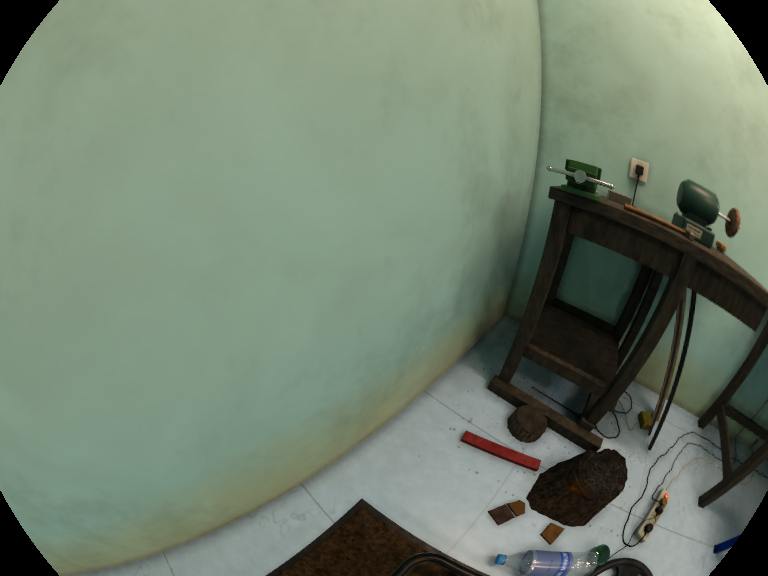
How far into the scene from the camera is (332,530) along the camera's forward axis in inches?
18.96

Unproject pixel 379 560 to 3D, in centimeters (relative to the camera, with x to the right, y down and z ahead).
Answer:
(-1.1, 69.4, 40.6)

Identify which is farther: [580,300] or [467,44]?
[580,300]

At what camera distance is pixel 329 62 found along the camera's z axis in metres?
0.255

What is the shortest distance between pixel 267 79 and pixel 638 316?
4.369ft

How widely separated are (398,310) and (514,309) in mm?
998

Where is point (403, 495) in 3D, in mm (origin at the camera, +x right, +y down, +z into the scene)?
(57, 602, 591)

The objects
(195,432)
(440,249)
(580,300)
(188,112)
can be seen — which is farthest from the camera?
(580,300)

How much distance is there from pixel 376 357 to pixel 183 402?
1.404ft

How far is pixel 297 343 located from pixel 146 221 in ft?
0.983

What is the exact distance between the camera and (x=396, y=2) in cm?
25.2

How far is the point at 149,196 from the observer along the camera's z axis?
0.608ft

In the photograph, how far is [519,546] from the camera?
39.9 centimetres

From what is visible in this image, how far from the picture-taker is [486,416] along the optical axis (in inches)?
32.57

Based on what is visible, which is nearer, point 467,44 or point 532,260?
point 467,44

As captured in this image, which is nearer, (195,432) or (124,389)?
(124,389)

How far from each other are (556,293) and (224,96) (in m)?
1.394

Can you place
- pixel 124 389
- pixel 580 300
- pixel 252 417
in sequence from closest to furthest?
pixel 124 389
pixel 252 417
pixel 580 300

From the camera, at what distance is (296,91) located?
250 mm

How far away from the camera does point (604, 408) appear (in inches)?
23.41

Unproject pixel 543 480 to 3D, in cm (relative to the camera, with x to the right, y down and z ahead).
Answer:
(50.3, 60.7, 55.7)

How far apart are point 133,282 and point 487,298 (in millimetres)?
1115

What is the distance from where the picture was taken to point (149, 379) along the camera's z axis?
0.239 meters
